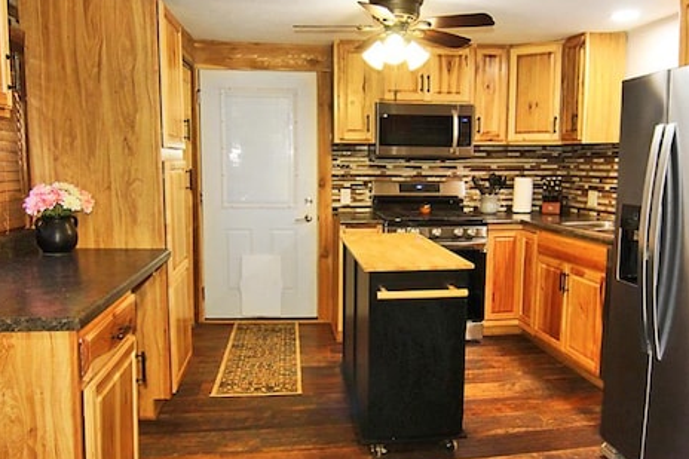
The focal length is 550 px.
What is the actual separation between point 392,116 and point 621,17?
1644 mm

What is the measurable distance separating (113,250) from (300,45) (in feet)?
7.60

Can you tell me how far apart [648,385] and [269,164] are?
314 centimetres

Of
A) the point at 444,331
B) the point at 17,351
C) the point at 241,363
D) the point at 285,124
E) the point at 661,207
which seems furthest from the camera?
the point at 285,124

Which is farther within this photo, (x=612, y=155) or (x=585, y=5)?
(x=612, y=155)

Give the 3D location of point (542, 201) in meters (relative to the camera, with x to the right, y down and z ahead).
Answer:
(1.63, -0.23, 4.46)

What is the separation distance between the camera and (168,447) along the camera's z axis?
2.64 meters

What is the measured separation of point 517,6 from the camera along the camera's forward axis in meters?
3.19

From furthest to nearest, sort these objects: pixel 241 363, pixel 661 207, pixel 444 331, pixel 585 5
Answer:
1. pixel 241 363
2. pixel 585 5
3. pixel 444 331
4. pixel 661 207

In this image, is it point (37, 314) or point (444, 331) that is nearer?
point (37, 314)

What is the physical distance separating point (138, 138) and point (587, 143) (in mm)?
3004

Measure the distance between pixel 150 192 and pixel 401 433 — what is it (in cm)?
170

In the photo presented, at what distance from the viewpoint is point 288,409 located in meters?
3.04

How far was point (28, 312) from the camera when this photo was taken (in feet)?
5.29

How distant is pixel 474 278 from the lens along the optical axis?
13.2 ft

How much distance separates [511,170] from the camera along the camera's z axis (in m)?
4.66

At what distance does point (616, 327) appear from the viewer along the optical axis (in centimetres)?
240

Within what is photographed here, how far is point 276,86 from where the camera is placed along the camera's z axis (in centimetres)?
438

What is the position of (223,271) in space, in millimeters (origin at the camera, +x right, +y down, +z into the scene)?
(-990, 340, 4547)

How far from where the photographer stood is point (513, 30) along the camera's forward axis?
12.4 feet

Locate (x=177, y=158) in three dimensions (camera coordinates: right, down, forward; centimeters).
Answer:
(-96, -41, 320)

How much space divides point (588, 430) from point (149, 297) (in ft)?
7.80

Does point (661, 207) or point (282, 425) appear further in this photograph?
point (282, 425)
